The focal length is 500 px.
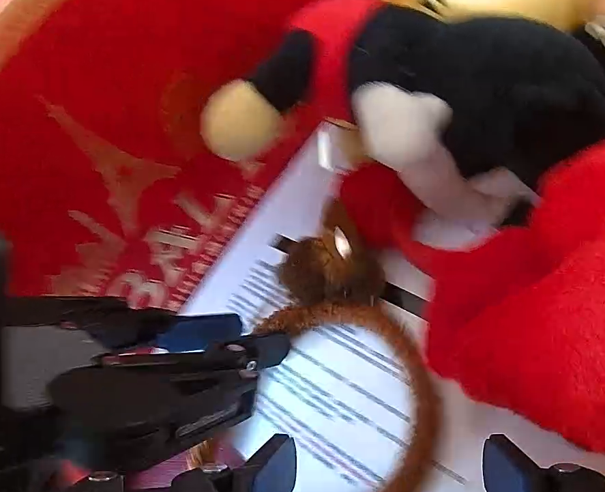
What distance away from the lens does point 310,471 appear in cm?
21.2

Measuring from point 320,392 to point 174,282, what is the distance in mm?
124

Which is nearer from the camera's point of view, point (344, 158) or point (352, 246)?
point (352, 246)

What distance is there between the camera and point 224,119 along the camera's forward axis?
0.235m

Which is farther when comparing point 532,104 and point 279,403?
point 279,403

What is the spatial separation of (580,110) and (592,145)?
0.047 feet

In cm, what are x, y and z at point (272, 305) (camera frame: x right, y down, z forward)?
(-1.6, 3.2, 27.6)

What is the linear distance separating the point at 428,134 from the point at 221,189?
15.2cm

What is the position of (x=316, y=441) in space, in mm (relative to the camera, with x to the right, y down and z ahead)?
(5, 87, 218)

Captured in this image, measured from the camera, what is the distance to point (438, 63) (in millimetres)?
198

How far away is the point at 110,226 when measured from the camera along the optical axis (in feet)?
0.869

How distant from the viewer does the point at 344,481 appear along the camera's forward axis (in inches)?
7.95

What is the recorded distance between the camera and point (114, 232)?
10.52 inches

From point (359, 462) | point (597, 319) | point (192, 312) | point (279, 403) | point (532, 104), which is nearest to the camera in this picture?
point (597, 319)

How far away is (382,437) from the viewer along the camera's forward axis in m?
0.205

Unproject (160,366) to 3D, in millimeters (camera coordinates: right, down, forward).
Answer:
(-53, 42, 179)

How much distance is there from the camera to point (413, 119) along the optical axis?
19.2cm

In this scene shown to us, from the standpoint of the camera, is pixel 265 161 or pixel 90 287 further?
pixel 265 161

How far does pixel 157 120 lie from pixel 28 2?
10.0cm

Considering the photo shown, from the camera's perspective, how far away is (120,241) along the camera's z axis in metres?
0.272

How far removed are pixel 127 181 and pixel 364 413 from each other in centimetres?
17.1

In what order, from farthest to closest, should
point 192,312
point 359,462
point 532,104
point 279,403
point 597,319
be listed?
point 192,312, point 279,403, point 359,462, point 532,104, point 597,319

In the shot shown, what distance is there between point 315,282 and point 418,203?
0.222ft
